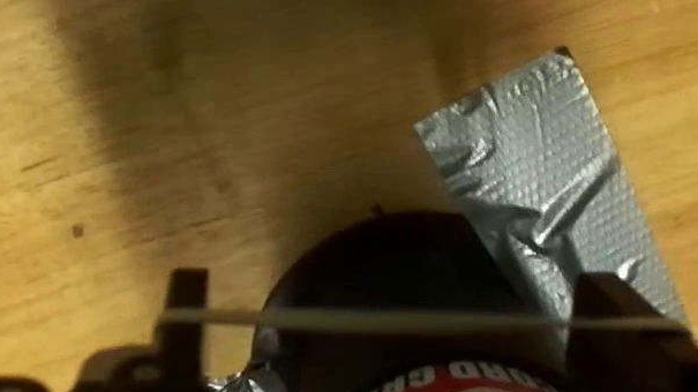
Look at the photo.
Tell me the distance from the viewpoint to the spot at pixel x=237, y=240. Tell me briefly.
Close to 26 cm.
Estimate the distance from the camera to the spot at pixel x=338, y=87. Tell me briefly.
Depth: 25 cm.
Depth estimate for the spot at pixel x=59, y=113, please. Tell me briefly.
Maybe 24 cm.
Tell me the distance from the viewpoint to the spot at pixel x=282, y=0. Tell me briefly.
Around 24 cm.
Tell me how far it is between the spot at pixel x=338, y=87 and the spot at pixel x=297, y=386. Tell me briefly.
Somewhere around 9 cm.
